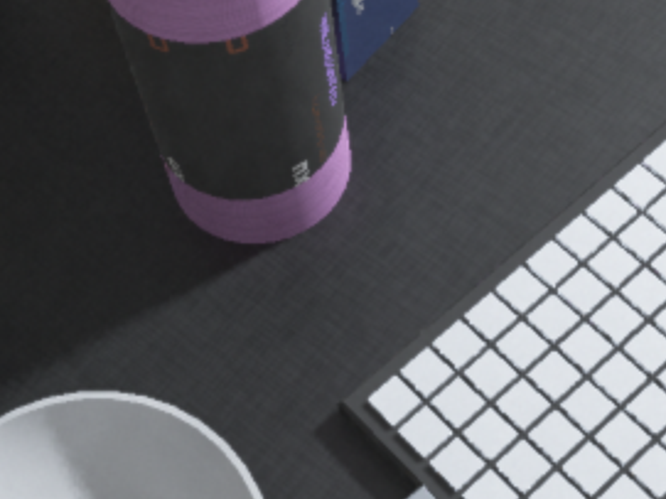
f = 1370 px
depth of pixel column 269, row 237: 63.8 centimeters
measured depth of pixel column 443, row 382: 58.4 centimeters
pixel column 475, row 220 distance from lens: 63.9 centimeters
